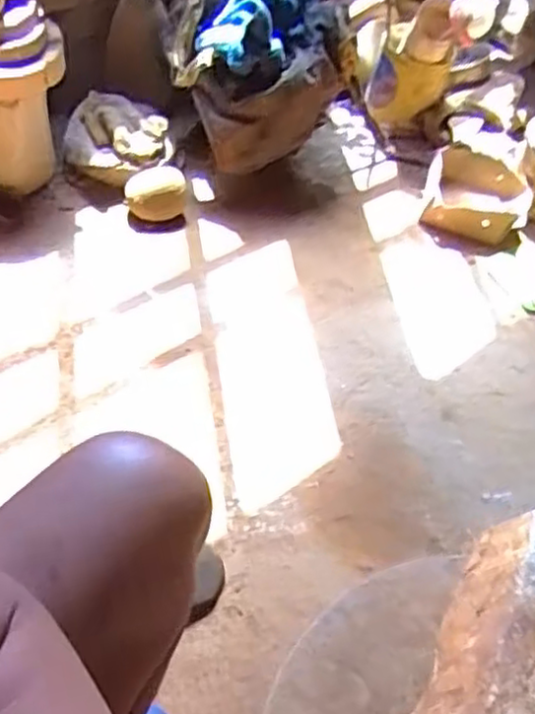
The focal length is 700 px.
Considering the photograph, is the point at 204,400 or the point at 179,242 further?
the point at 179,242

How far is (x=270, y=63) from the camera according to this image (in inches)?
47.21

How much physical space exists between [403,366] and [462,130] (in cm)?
60.6

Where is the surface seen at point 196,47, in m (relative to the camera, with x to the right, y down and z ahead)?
(-0.118, -0.488, 1.187)

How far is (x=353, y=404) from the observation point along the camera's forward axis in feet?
3.506

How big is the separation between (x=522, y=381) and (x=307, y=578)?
511 millimetres

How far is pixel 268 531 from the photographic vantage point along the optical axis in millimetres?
908

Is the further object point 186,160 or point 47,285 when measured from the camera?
point 186,160

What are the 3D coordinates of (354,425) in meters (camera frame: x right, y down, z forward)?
(0.125, 0.104, 1.040)

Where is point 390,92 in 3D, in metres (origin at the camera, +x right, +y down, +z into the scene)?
(0.233, -0.504, 1.452)

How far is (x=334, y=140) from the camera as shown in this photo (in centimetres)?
147.9

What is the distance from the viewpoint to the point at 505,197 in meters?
1.389

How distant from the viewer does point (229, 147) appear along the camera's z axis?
1270 mm

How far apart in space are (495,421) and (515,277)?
0.323 m

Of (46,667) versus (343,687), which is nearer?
(46,667)

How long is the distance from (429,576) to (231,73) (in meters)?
0.905

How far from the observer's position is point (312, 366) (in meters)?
1.094

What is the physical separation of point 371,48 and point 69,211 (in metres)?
0.730

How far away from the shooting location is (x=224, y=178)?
131.6 cm

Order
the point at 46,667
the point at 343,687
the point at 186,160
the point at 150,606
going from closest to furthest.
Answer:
the point at 46,667, the point at 150,606, the point at 343,687, the point at 186,160

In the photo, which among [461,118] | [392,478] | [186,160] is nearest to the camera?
[392,478]

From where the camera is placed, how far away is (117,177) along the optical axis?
1248mm

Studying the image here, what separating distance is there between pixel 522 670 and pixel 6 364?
2.644 ft
